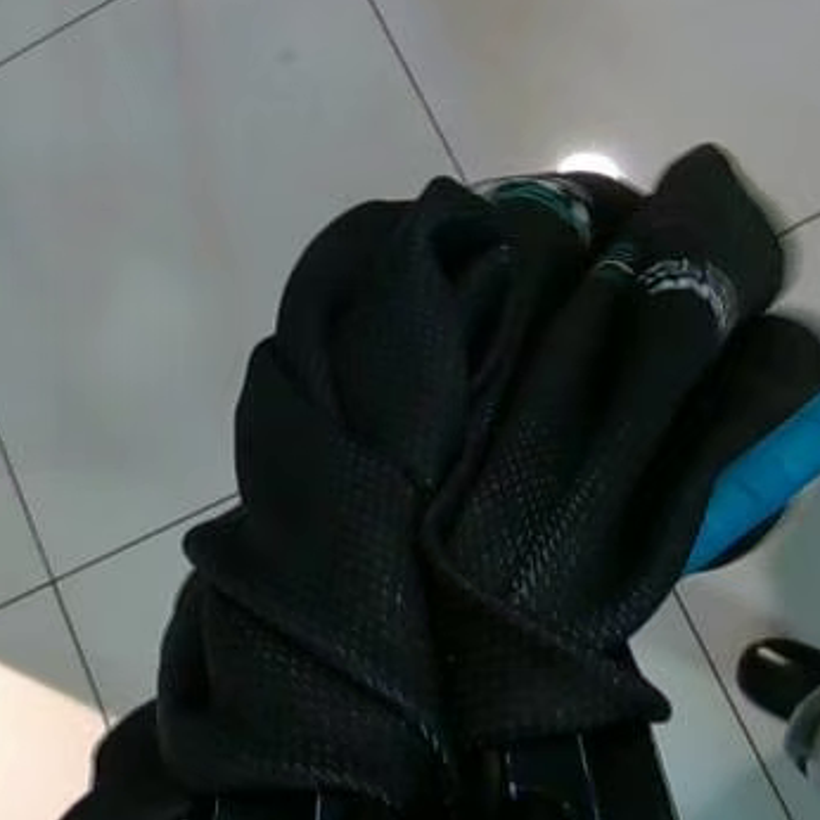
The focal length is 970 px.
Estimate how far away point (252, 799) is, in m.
0.07
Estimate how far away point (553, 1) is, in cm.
96.4
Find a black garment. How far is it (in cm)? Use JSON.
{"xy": [501, 396], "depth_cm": 8.6}
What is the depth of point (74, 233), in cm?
100.7
